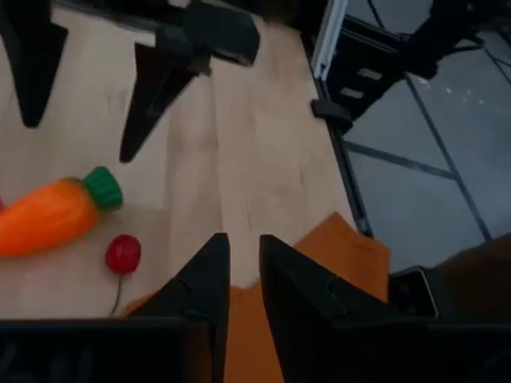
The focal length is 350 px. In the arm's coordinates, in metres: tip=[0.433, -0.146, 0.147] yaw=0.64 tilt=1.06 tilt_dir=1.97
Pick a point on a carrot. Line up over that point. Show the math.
Carrot: at (52, 217)
Spot straight below the gripper: (140, 357)
Error right in the image ≈ -0.072 m
Error up in the image ≈ 0.066 m
Image right, in the arm's axes = (cos(yaw), sin(yaw)) = (cos(0.64), sin(0.64)) = (0.802, 0.597)
Image up, in the arm's axes = (-sin(yaw), cos(yaw)) = (-0.597, 0.802)
Move = error right * image right + error up * image up = -0.072 * (0.802, 0.597) + 0.066 * (-0.597, 0.802) = (-0.097, 0.010) m
New position = tip + move = (0.433, -0.146) + (-0.097, 0.010) = (0.336, -0.136) m
Length of the move = sqrt((-0.097)^2 + 0.010^2) = 0.098 m
Lined up before the move (within 0.02 m)? 0.098 >= 0.02, so no
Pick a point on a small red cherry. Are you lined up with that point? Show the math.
Small red cherry: at (122, 253)
Spot straight below the gripper: (140, 357)
Error right in the image ≈ -0.024 m
Error up in the image ≈ 0.058 m
Image right, in the arm's axes = (cos(yaw), sin(yaw)) = (cos(0.64), sin(0.64)) = (0.802, 0.597)
Image up, in the arm's axes = (-sin(yaw), cos(yaw)) = (-0.597, 0.802)
Move = error right * image right + error up * image up = -0.024 * (0.802, 0.597) + 0.058 * (-0.597, 0.802) = (-0.054, 0.032) m
New position = tip + move = (0.433, -0.146) + (-0.054, 0.032) = (0.379, -0.114) m
Length of the move = sqrt((-0.054)^2 + 0.032^2) = 0.063 m
Lined up (within 0.02 m)? 0.063 >= 0.02, so no
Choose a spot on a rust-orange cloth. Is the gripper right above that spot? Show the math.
Rust-orange cloth: at (347, 253)
Spot straight below the gripper: (140, 357)
Error right in the image ≈ 0.178 m
Error up in the image ≈ 0.100 m
Image right, in the arm's axes = (cos(yaw), sin(yaw)) = (cos(0.64), sin(0.64)) = (0.802, 0.597)
Image up, in the arm's axes = (-sin(yaw), cos(yaw)) = (-0.597, 0.802)
Move = error right * image right + error up * image up = 0.178 * (0.802, 0.597) + 0.100 * (-0.597, 0.802) = (0.083, 0.186) m
New position = tip + move = (0.433, -0.146) + (0.083, 0.186) = (0.516, 0.040) m
Length of the move = sqrt(0.083^2 + 0.186^2) = 0.204 m
Lined up (within 0.02 m)? 0.204 >= 0.02, so no
